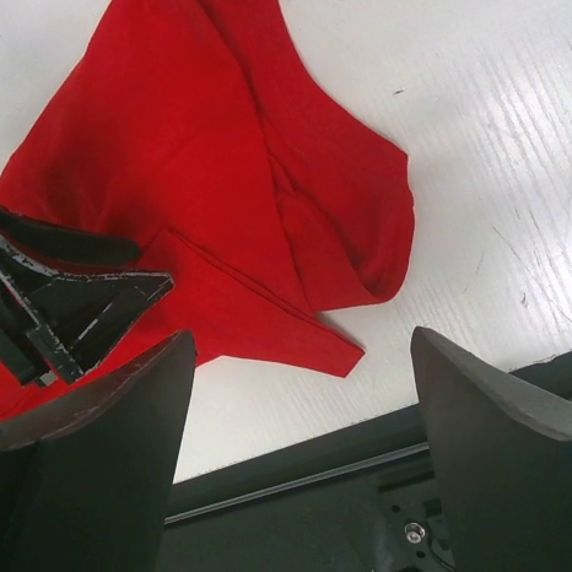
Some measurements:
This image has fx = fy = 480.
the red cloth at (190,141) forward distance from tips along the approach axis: 0.18 m.
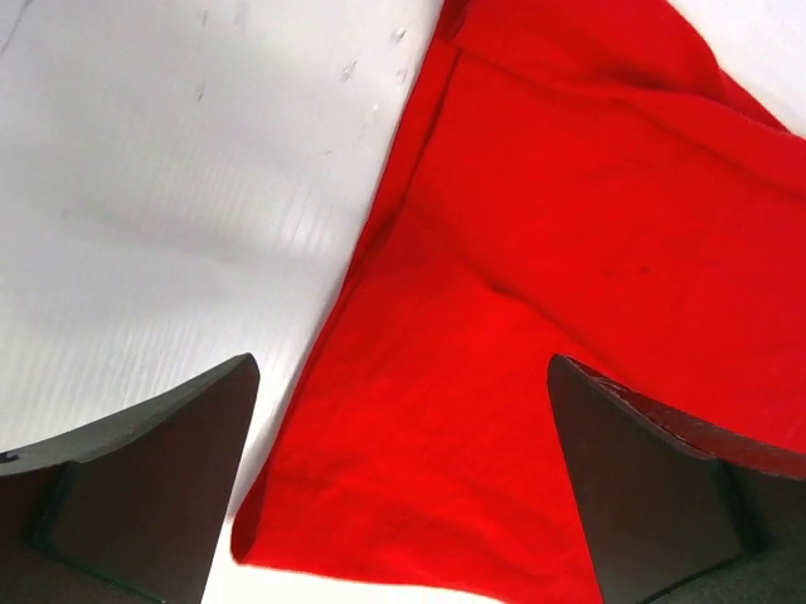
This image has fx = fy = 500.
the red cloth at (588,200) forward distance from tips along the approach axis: 0.09 m.
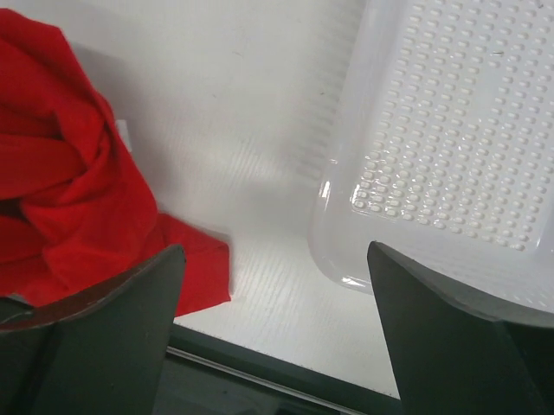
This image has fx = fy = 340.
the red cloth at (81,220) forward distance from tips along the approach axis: 0.06 m.
